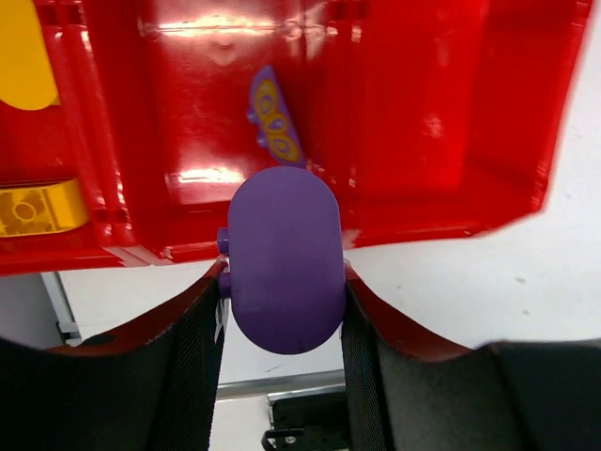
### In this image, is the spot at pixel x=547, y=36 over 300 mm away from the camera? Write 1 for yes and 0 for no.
0

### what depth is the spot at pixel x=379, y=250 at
30 cm

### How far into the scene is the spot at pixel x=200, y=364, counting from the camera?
10 cm

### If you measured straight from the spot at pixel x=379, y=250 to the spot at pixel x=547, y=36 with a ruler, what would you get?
18 cm

